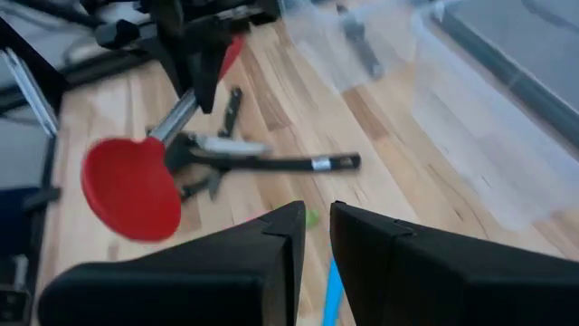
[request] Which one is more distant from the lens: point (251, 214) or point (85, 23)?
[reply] point (85, 23)
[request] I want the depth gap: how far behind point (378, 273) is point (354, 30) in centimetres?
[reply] 30.9 cm
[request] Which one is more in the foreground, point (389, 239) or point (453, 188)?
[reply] point (389, 239)
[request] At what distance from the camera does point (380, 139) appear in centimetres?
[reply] 43.0 cm
